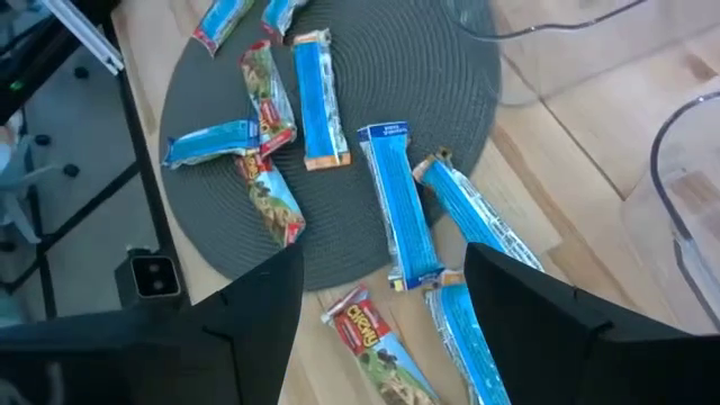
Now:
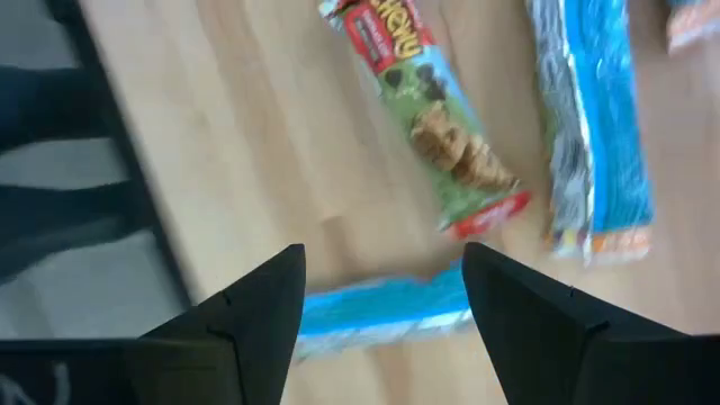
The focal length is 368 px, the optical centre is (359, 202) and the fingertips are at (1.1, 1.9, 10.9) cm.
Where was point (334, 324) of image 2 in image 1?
out of view
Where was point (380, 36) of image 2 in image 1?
[355, 333]
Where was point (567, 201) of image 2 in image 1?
out of view
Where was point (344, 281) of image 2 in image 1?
out of view
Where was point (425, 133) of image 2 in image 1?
[389, 391]
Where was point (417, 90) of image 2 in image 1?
[379, 365]
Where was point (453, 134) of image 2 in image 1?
[405, 391]
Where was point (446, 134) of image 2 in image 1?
[401, 391]
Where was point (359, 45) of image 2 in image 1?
[344, 338]
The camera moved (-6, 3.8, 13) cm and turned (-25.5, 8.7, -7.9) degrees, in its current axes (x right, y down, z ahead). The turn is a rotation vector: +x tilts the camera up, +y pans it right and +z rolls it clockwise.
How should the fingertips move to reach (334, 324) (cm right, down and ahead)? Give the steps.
In image 1: out of view, so can't triangulate
Depth: about 18.5 cm
Right of the camera = (x - centre x) * depth / focal length = (334 - 359) * 18.5 / 368 = -1.3 cm
Down from the camera = (y - centre y) * depth / focal length = (324 - 202) * 18.5 / 368 = 6.1 cm
Offset = (right, down, depth) - fingertips = (-1.3, 6.1, 18.5) - (1.1, 1.9, 10.9) = (-2.4, 4.2, 7.6) cm
Between the fingers? no
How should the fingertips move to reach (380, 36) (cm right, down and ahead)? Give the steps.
In image 1: (355, 333)
Lens distortion: small
Without the rotation = (355, 333) rotated by (25.5, -8.7, 7.9) degrees = (293, 159)
Shift in y = 159 - 36 = 123 px
Pixels from centre = 159 - 202 = -43 px
Depth = (focal length * move down - pixels from centre * move ahead) / shift = (368 * 3.8 - (-43) * 13) / 123 = (1398.4 - (-559)) / 123 = 1957.4 / 123 = 15.9 cm
Right of the camera = (x - centre x) * depth / focal length = (380 - 359) * 15.9 / 368 = 0.9 cm
Down from the camera = (y - centre y) * depth / focal length = (36 - 202) * 15.9 / 368 = -7.2 cm
Offset = (right, down, depth) - fingertips = (0.9, -7.2, 15.9) - (1.1, 1.9, 10.9) = (-0.2, -9.1, 5.0) cm
Between the fingers? no
